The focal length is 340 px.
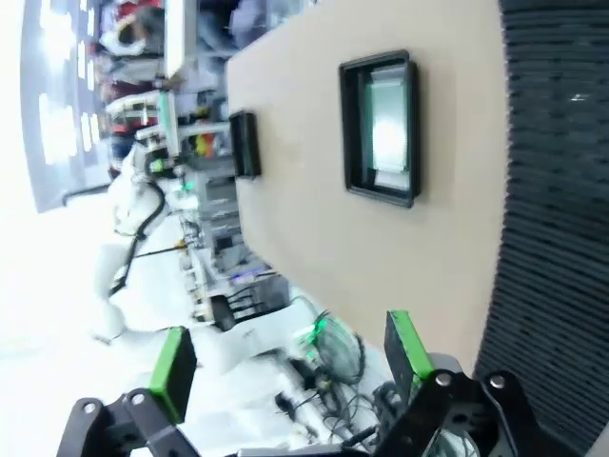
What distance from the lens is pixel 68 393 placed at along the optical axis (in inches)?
110.13

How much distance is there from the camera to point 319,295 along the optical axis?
2.385 feet

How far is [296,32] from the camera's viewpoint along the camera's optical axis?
57.6cm

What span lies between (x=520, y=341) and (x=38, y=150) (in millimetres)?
4698

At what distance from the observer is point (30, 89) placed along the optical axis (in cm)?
286.2

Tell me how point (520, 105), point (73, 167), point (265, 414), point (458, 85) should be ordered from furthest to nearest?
point (73, 167) > point (265, 414) > point (458, 85) > point (520, 105)

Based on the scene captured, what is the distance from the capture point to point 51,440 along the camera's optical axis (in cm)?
219.3

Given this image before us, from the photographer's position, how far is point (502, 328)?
313 mm

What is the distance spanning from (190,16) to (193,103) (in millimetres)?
2911

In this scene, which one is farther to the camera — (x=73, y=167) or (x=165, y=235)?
(x=73, y=167)

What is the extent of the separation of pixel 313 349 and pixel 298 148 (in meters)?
0.671

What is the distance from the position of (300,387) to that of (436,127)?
112.8 cm

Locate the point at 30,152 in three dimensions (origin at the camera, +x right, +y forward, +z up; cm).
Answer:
(-314.9, 298.7, 94.5)

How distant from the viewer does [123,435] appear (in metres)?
0.080

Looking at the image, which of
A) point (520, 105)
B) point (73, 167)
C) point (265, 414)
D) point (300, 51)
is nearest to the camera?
point (520, 105)

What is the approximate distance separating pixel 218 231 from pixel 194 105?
2.391 metres

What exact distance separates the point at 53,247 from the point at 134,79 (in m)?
2.503

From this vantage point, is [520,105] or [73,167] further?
[73,167]

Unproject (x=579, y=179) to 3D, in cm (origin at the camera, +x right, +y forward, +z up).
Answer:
(22.3, 21.4, 4.5)

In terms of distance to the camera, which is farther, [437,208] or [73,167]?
[73,167]

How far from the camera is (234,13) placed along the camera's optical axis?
8.328 ft

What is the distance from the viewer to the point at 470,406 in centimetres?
8.7

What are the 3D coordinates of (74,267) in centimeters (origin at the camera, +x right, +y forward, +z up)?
(-269.4, 339.9, -37.2)
